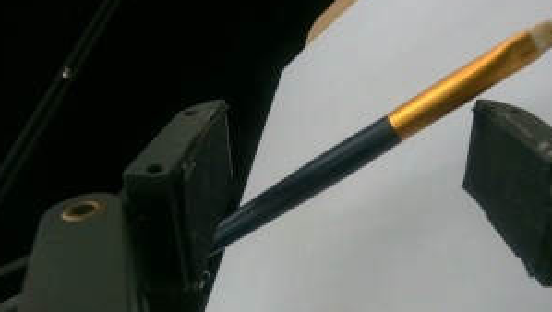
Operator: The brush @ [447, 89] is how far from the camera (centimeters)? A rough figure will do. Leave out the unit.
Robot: 9
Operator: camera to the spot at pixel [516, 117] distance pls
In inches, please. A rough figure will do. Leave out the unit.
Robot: 3
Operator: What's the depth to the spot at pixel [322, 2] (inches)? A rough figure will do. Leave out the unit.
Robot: 56
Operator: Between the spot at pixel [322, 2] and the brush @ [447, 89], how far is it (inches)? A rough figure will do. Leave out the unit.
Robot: 57
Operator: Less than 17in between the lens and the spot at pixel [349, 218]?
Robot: Yes
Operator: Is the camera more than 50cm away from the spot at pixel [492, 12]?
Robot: No
